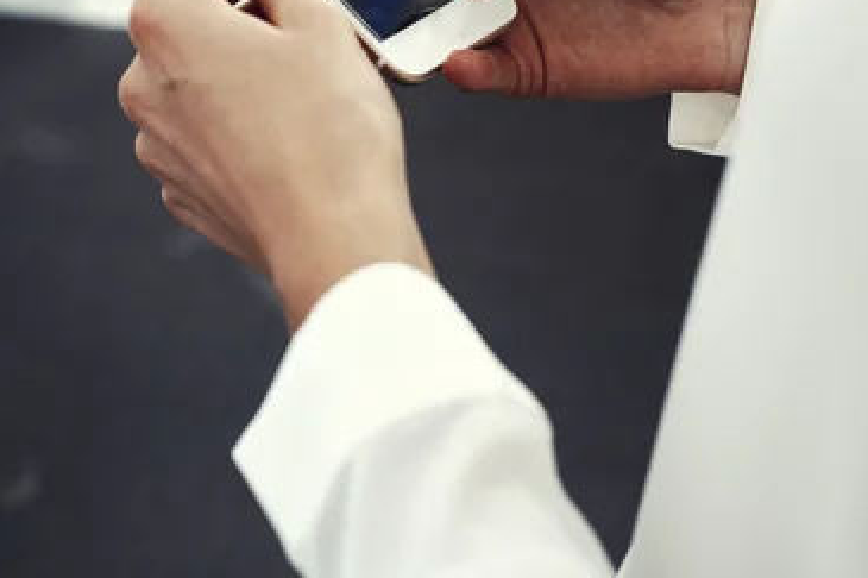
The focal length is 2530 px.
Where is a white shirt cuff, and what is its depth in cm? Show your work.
Position in the image: (365, 386)
Edges: (248, 481), (460, 310)
Apparent size = sqrt((460 - 248)**2 + (481 - 310)**2) = 272 px
Real size ~ 9.0 cm
Distance from the camera = focal length * real size / apparent size = 2530 * 9.0 / 272 = 83.7 cm
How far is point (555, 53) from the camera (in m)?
1.215
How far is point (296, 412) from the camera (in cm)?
83.9
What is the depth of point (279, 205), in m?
0.901
